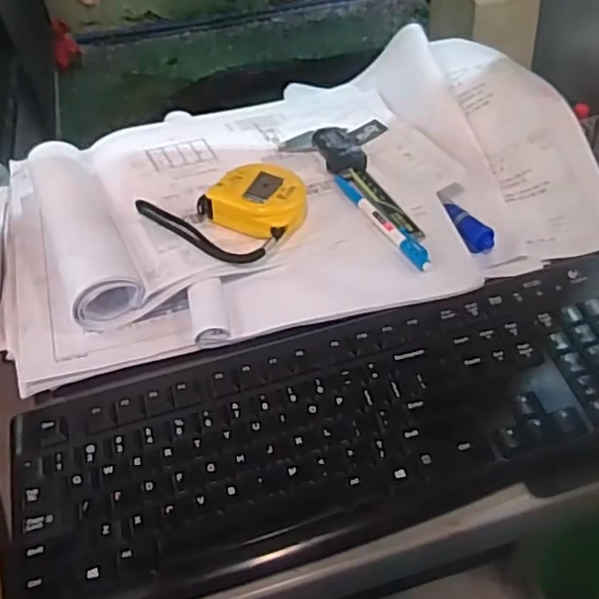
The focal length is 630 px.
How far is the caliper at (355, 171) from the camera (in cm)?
53.4
